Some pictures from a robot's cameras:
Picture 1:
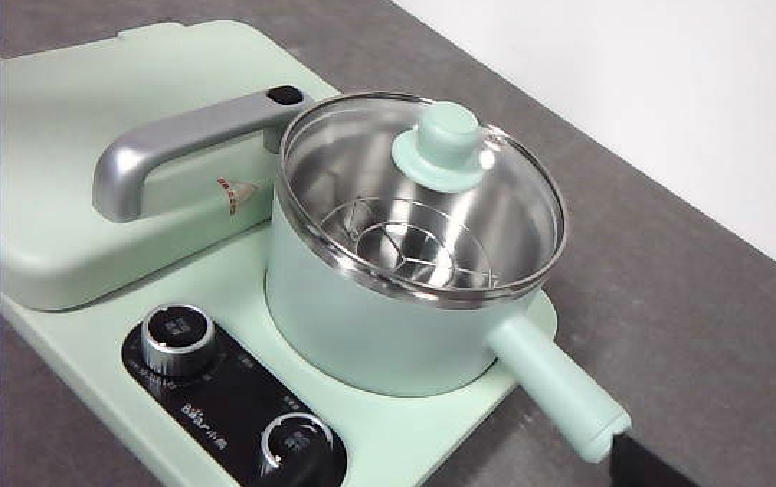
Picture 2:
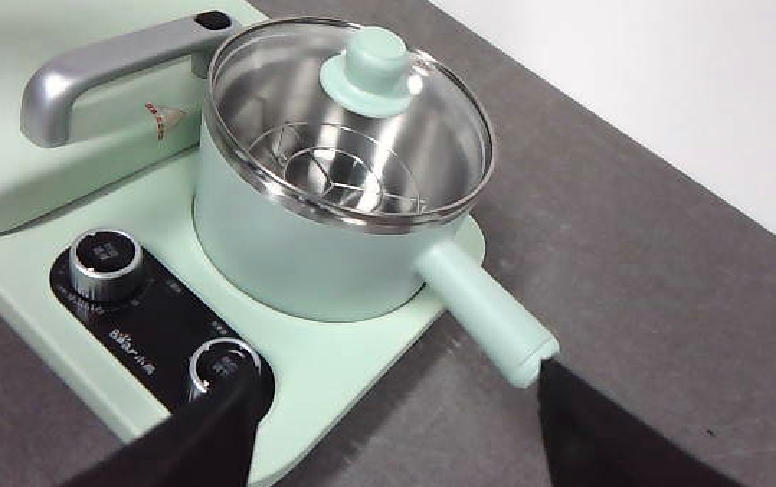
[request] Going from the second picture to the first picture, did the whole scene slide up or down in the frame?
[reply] down
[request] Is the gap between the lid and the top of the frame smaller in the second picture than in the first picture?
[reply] yes
